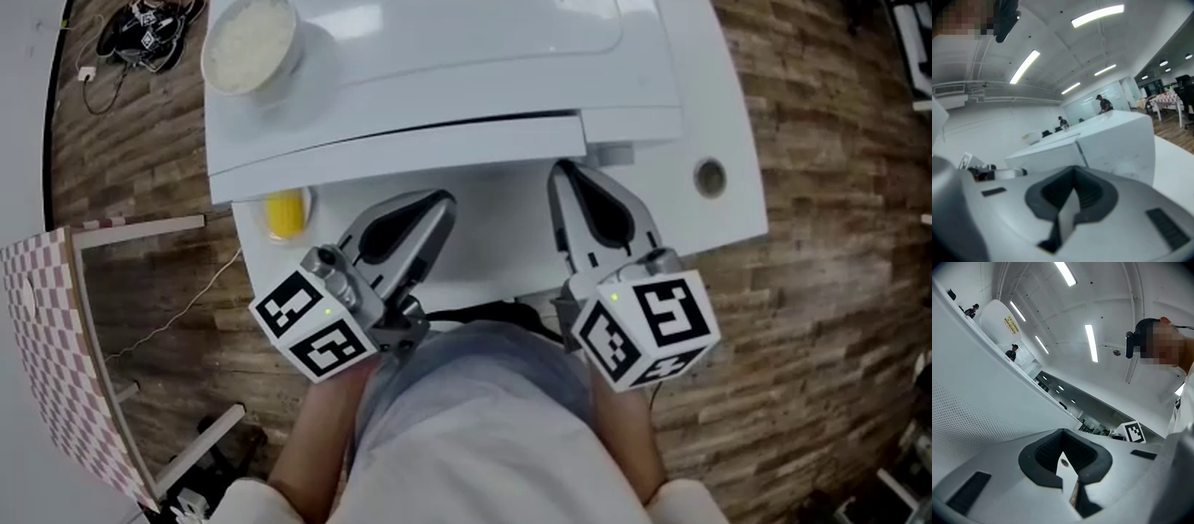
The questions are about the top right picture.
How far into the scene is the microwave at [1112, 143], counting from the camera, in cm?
8.5 cm
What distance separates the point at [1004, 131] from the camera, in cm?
267.5 cm
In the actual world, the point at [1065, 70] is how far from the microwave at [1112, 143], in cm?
498.1 cm
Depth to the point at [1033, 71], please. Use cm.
294.3 cm
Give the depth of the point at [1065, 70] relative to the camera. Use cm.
368.6 cm
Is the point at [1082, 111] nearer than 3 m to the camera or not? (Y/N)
N
